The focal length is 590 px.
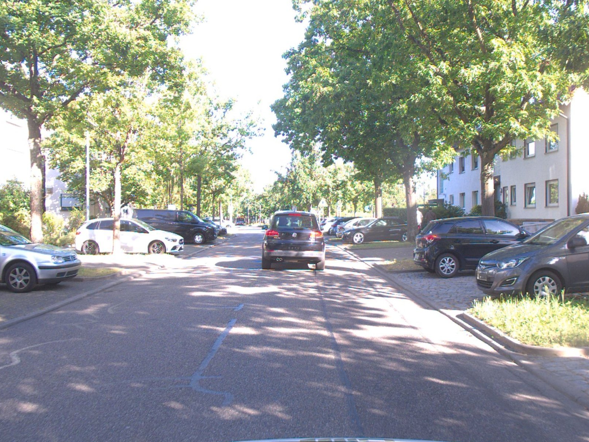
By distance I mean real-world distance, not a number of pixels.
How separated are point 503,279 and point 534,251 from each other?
2.30ft

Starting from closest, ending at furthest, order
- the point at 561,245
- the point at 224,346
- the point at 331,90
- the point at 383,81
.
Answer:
the point at 224,346 → the point at 561,245 → the point at 383,81 → the point at 331,90

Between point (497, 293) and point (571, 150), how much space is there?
873 inches

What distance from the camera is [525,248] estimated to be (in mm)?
10187

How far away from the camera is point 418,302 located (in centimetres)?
1095

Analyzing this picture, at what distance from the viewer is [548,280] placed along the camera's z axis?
9.93 meters

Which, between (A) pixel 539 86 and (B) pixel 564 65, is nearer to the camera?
(B) pixel 564 65

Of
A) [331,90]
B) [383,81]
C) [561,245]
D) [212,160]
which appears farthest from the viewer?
[212,160]

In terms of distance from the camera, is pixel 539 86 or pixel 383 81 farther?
pixel 383 81

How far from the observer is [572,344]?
675cm

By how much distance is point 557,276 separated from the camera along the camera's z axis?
9.89 metres

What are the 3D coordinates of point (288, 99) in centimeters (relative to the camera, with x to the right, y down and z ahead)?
(-34, -631, 3245)

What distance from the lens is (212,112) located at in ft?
147

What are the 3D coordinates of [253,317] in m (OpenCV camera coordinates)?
(-0.61, 1.37, 8.94)

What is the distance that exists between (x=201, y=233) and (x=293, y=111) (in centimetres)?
869

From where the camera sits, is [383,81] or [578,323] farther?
[383,81]

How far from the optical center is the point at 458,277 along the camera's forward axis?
1474cm

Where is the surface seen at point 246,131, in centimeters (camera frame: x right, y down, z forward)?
(-355, -639, 4456)

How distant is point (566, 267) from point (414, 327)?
3.36m

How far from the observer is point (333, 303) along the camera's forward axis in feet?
34.4

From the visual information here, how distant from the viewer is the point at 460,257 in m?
15.1

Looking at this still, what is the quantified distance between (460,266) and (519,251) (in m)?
4.81

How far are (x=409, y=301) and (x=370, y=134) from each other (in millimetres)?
17479
